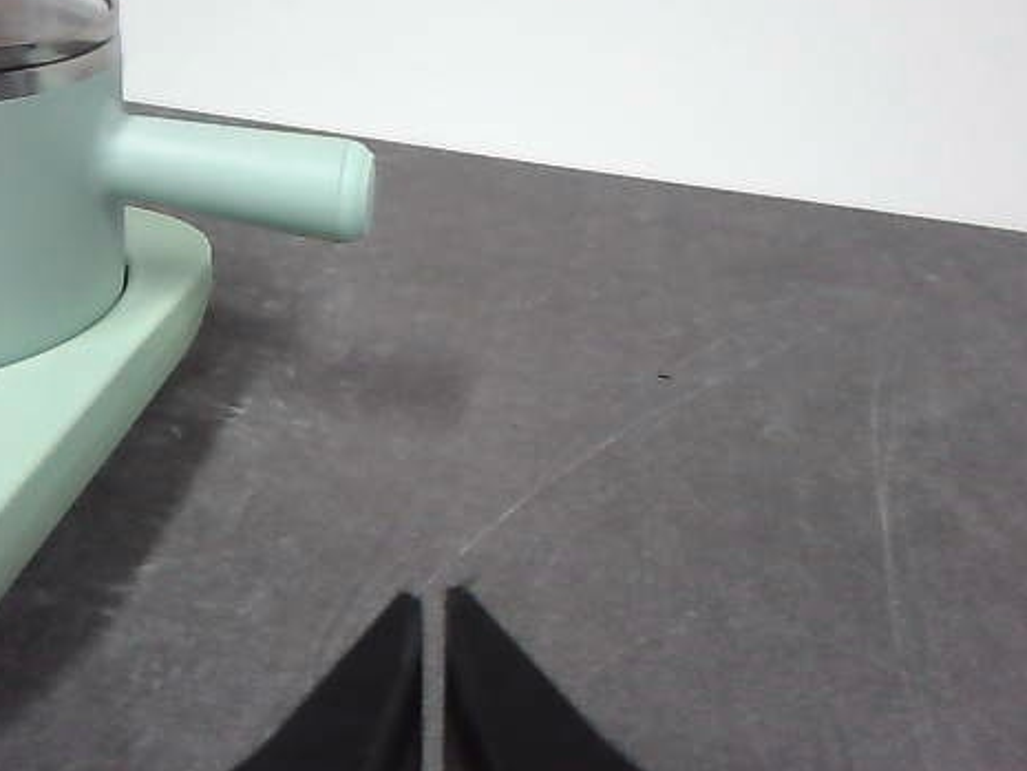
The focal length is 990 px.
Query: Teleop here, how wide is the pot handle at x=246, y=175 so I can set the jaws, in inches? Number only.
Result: 1.1
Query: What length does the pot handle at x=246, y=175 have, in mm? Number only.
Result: 82
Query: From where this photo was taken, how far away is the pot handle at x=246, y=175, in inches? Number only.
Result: 11.9
